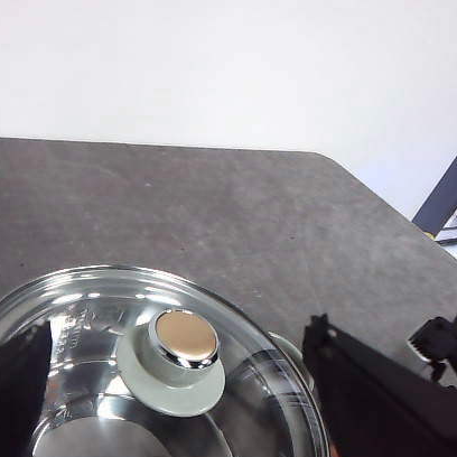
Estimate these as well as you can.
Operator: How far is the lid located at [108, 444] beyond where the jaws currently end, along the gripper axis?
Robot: I'd say 0.208 m.
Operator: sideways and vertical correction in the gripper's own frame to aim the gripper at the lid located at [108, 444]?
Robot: It's 0.057 m to the left and 0.230 m down.
